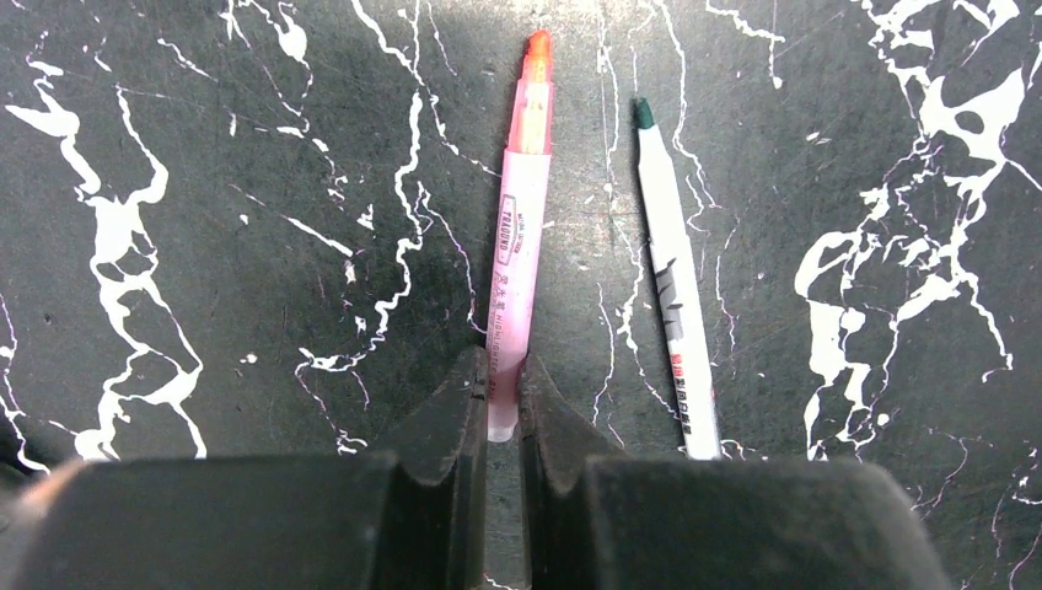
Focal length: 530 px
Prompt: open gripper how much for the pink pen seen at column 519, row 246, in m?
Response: 0.011 m.

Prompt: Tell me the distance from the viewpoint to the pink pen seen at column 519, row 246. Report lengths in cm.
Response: 13.2 cm.

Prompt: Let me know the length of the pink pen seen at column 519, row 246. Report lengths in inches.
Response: 4.3 in.

